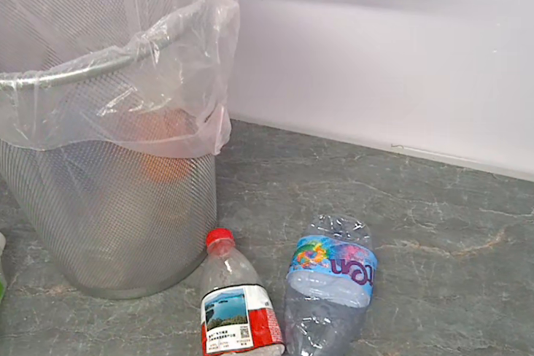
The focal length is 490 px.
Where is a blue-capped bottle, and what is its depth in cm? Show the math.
Pixel: (330, 276)
Edges: (284, 300), (365, 313)
Apparent size = sqrt((365 - 284)^2 + (313 - 300)^2) = 82 px
Actual size ≈ 8.3 cm
Distance = focal length * actual size / apparent size = 490 * 8.3 / 82 = 49.6 cm
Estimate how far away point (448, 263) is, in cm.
57.0
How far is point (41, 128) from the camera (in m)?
0.356
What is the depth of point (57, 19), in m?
0.526
